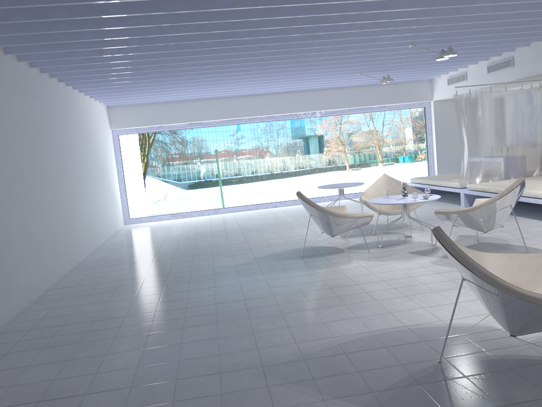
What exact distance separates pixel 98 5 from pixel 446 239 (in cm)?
321

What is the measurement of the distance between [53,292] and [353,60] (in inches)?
209

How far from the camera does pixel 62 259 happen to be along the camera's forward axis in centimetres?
574

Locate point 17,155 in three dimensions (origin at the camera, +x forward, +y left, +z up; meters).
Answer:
(4.73, 2.55, 0.48)

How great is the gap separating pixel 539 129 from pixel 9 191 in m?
7.84

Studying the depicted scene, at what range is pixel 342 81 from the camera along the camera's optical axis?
941 centimetres

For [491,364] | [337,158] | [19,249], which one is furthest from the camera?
[337,158]

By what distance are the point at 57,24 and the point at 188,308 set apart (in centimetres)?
271

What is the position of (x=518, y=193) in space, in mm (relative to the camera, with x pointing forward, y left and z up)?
(4640, -2446, 97)

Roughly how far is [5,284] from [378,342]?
3.25 m

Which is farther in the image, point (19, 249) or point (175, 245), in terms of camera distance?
point (175, 245)

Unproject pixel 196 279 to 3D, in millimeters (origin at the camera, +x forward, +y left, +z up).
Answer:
(4899, 782, -787)

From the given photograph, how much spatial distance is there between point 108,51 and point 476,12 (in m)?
3.97

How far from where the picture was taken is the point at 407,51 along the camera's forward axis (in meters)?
6.67

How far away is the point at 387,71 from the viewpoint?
8.81 meters

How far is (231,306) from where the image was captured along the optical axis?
154 inches

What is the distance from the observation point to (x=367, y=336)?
303 cm

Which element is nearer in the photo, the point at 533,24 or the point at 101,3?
the point at 101,3

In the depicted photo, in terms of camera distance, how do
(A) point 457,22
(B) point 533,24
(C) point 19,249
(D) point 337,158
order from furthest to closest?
(D) point 337,158 → (B) point 533,24 → (A) point 457,22 → (C) point 19,249

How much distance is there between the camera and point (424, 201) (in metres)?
5.16

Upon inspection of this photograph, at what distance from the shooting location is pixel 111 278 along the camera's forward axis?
5.29 meters

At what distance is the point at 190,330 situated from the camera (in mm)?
3432

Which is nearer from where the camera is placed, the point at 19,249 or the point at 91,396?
the point at 91,396
